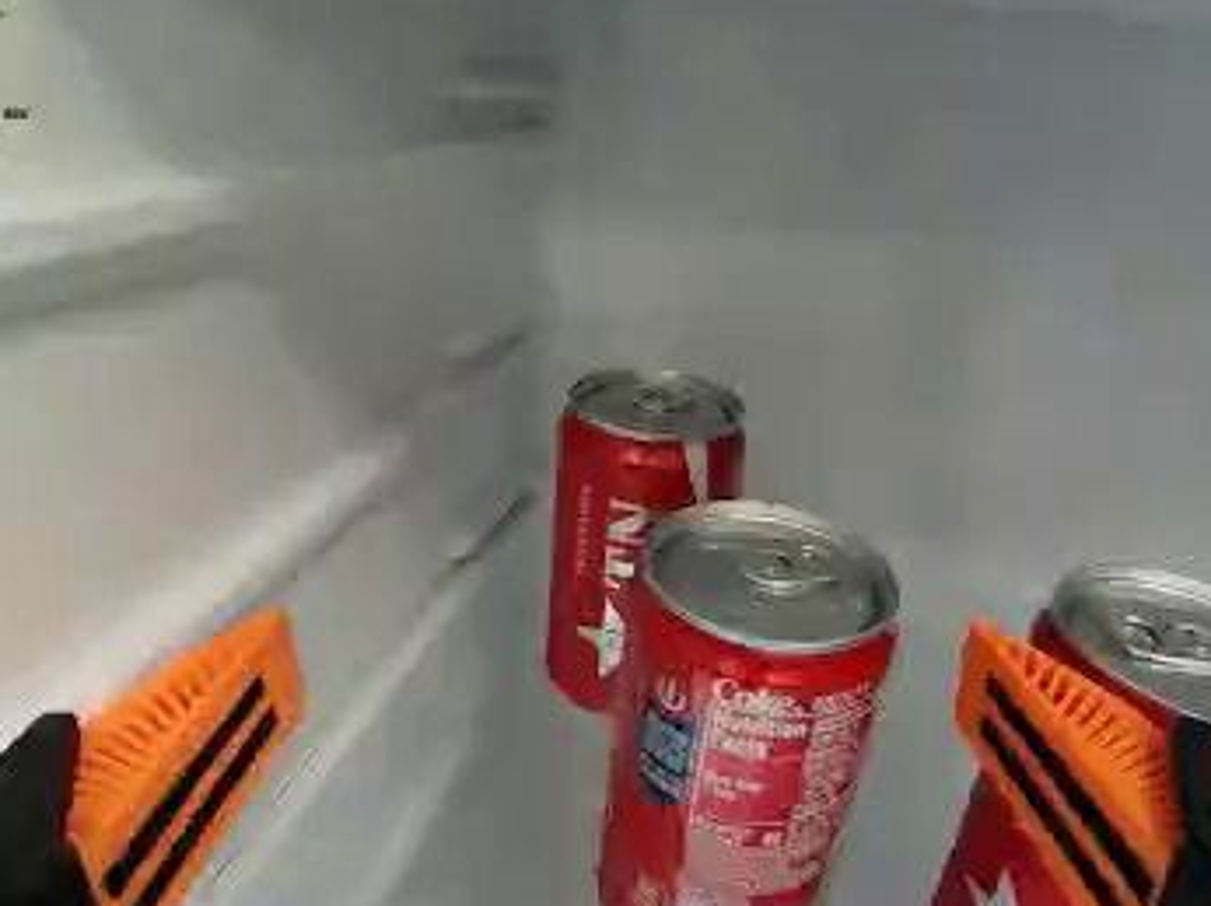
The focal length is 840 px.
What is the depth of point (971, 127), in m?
0.32
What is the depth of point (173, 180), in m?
0.16
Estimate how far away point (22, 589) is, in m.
0.14
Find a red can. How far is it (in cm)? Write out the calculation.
Pixel: (764, 606)
Edges: (617, 727), (858, 769)
Size in the image = √((858 − 617)² + (769 − 727)²) = 245 px
Real size ≈ 5.0 cm
Depth = focal length × real size / size in the image = 840 × 5.0 / 245 = 17.1 cm
